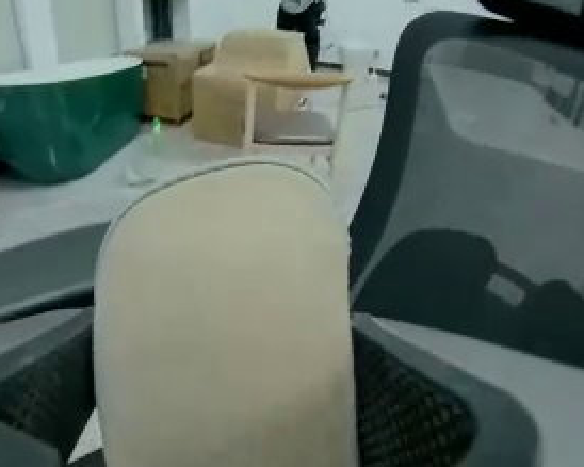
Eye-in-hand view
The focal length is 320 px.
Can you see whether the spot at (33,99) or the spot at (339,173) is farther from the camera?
the spot at (339,173)

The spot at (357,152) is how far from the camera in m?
2.17 m

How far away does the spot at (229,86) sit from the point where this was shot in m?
1.76 m

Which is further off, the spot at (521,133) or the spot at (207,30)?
the spot at (207,30)

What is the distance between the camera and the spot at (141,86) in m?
1.88 m

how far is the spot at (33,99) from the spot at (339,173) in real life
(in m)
1.68 m

